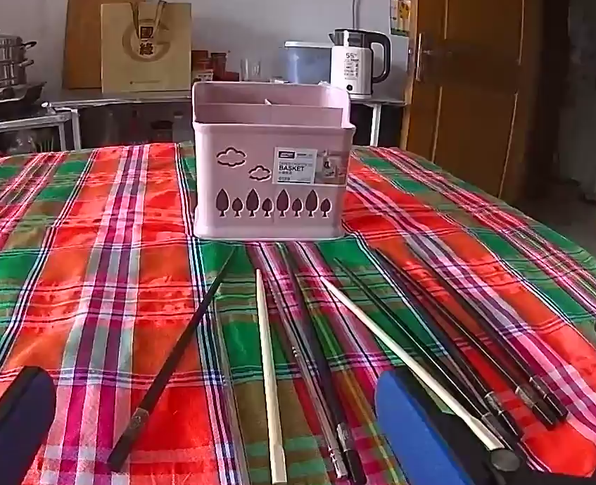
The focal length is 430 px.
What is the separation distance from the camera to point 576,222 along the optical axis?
2.736 m

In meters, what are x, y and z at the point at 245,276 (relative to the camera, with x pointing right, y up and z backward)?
(-0.041, -0.027, -0.342)

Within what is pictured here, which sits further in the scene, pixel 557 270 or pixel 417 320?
pixel 557 270

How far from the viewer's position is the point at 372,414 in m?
0.224

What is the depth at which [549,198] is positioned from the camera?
3.122 meters

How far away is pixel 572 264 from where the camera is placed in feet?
1.344

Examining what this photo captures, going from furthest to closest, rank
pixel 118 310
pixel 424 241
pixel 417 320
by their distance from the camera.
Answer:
1. pixel 424 241
2. pixel 417 320
3. pixel 118 310

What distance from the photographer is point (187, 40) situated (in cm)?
132.3

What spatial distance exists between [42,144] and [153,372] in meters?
1.245

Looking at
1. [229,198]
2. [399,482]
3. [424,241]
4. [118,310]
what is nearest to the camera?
[399,482]

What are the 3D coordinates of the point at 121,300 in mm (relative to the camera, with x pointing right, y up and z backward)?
(-126, -42, -291)

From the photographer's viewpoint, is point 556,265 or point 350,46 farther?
point 350,46

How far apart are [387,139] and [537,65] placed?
3.152 feet

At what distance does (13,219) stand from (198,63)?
1.334 m

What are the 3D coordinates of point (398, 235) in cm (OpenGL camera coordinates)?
(10.3, 0.7, -43.3)

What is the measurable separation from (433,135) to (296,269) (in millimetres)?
1400

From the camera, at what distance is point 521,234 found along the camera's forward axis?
0.472 meters

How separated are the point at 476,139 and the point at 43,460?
72.83 inches

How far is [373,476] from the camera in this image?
0.186 meters

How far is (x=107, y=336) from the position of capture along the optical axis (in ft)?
0.833

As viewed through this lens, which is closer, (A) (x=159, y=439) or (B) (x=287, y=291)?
(A) (x=159, y=439)

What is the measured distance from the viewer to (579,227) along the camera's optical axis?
2667mm

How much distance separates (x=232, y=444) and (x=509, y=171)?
203.2 cm
